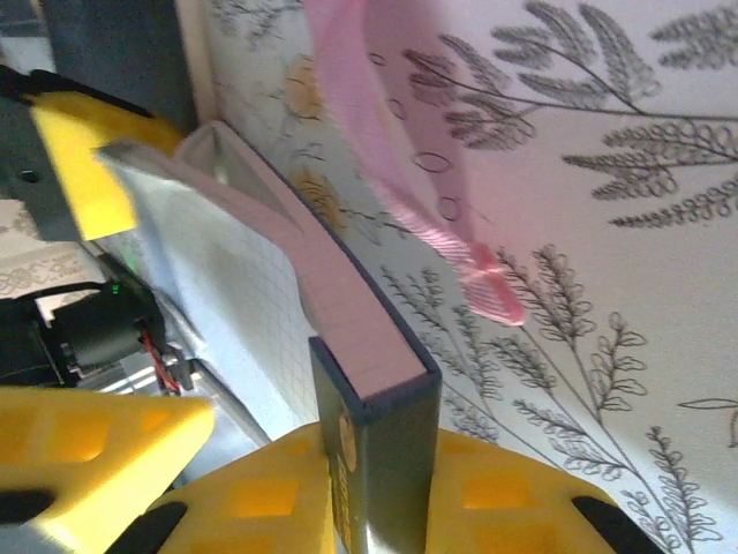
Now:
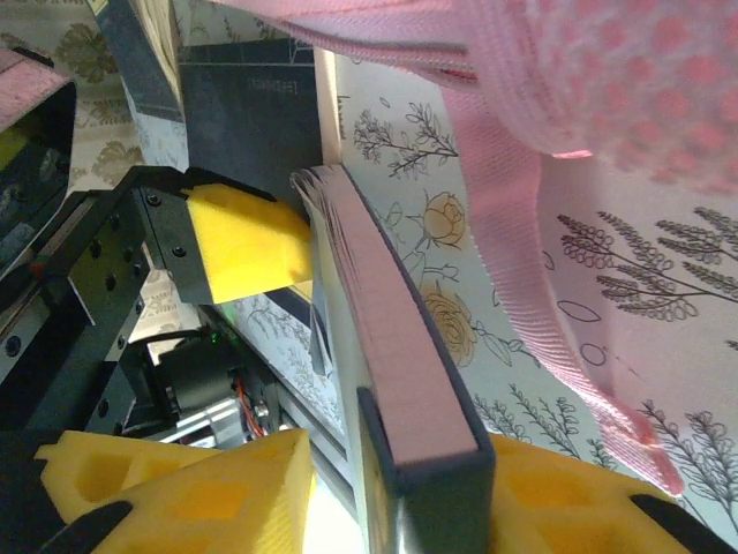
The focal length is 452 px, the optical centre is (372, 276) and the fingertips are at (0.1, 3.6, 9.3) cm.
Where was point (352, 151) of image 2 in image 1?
[210, 29]
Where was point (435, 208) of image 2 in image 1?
[293, 77]
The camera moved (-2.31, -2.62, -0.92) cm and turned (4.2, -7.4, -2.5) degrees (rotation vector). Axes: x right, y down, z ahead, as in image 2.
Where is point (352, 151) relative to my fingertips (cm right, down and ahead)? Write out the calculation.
Match in image 1: (210, 29)
Lens distortion: small
Corrected for the turn = (210, 29) rotated by (-4.2, 7.4, 2.5) degrees = (287, 73)
Disparity in y = 73 - 151 = -78 px
Pixels from centre = 73 - 276 = -203 px
Depth = (focal length * move down - pixels from centre * move ahead) / disparity = (452 * (-2.62) - (-203) * (-0.92)) / (-78) = (-1184.24 - 186.76) / (-78) = -1371 / (-78) = 17.6 cm
Right of the camera = (x - centre x) * depth / focal length = (352 - 372) * 17.6 / 452 = -0.8 cm
Down from the camera = (y - centre y) * depth / focal length = (151 - 276) * 17.6 / 452 = -4.9 cm
From the fingertips = (right, down, depth) - fingertips = (-0.8, -4.9, 17.6) - (0.1, 3.6, 9.3) = (-0.9, -8.5, 8.3) cm
Between the fingers? no
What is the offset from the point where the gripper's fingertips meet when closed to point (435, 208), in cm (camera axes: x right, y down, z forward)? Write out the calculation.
Match in image 1: (293, 77)
Lens distortion: small
Corrected for the turn = (293, 77) rotated by (-4.2, 7.4, 2.5) degrees = (361, 116)
Disparity in y = 116 - 208 = -92 px
Pixels from centre = 116 - 276 = -160 px
Depth = (focal length * move down - pixels from centre * move ahead) / disparity = (452 * (-2.62) - (-160) * (-0.92)) / (-92) = (-1184.24 - 147.2) / (-92) = -1331.44 / (-92) = 14.5 cm
Right of the camera = (x - centre x) * depth / focal length = (435 - 372) * 14.5 / 452 = 2.0 cm
Down from the camera = (y - centre y) * depth / focal length = (208 - 276) * 14.5 / 452 = -2.2 cm
From the fingertips = (right, down, depth) - fingertips = (2.0, -2.2, 14.5) - (0.1, 3.6, 9.3) = (1.9, -5.8, 5.2) cm
Between the fingers? no
